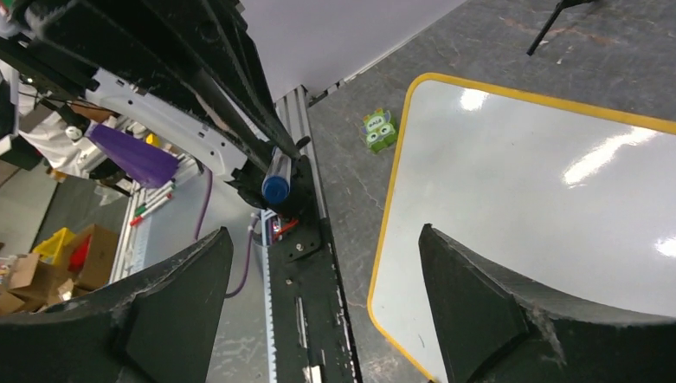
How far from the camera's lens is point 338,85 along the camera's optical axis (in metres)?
0.799

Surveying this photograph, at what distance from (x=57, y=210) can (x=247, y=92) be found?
4.569 meters

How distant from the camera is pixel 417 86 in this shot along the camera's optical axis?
12.81 inches

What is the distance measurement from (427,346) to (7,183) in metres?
5.182

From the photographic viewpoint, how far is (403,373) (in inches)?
16.01

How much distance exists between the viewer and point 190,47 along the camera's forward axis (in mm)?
159

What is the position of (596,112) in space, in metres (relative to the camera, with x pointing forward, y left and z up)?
(0.223, -0.153, 0.047)

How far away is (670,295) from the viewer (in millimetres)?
206

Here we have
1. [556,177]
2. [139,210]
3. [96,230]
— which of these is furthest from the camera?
[96,230]

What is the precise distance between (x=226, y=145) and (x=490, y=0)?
490 mm

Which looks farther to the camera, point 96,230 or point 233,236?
point 96,230

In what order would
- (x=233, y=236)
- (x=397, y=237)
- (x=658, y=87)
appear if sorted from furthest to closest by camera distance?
(x=233, y=236), (x=658, y=87), (x=397, y=237)

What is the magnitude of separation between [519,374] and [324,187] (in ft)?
1.817

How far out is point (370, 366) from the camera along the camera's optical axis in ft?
1.412

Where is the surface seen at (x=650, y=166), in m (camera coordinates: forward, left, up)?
(0.205, -0.169, 0.013)

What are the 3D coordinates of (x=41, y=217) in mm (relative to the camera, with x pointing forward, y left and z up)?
(3949, 3221, -277)

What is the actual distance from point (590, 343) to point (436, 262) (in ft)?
0.240

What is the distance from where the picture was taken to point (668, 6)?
0.450 m

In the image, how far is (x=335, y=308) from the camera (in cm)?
49.3

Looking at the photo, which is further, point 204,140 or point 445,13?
point 445,13

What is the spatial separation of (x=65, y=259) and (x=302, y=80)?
103.08 inches

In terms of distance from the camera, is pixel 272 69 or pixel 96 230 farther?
pixel 96 230

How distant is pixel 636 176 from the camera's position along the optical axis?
21.1cm
